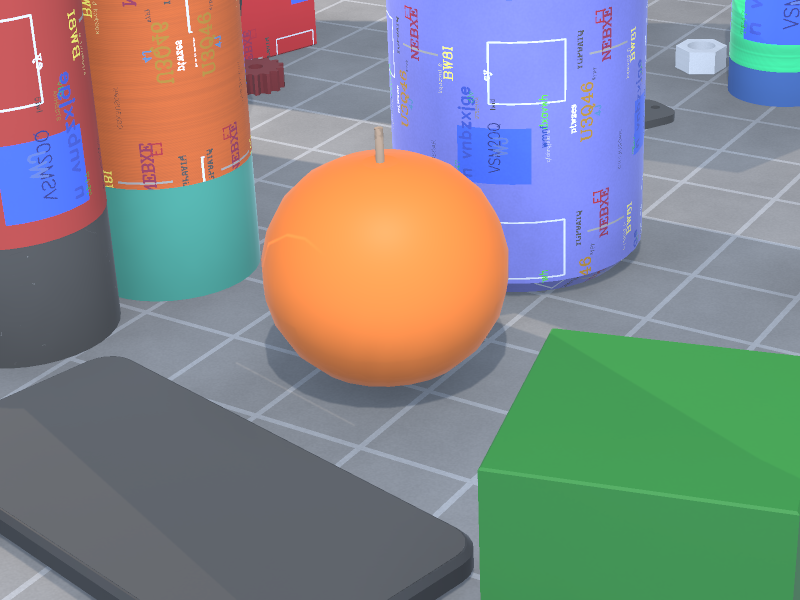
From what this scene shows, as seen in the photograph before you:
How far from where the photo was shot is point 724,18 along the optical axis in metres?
0.807

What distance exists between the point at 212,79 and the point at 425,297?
119 millimetres

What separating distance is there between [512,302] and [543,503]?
0.697 ft

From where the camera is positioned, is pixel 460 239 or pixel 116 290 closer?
pixel 460 239

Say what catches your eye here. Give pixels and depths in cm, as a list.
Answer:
- nut (700, 56): 73.2 cm

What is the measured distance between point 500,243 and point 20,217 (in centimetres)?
14.2

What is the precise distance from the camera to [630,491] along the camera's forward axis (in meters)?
0.326

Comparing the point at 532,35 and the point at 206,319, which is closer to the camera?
the point at 532,35

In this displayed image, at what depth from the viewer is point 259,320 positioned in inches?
21.18

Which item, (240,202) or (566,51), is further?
(240,202)

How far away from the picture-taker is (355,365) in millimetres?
470

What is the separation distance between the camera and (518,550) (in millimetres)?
341

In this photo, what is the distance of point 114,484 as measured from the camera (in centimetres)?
43.8

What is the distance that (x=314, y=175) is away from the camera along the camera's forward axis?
48.0 centimetres

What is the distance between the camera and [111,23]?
0.512 m

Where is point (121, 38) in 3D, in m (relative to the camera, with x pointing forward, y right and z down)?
(0.513, -0.086, -0.080)

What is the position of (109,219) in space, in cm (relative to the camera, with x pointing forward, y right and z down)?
(54.5, -9.5, -2.6)

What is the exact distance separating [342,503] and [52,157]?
0.145 meters
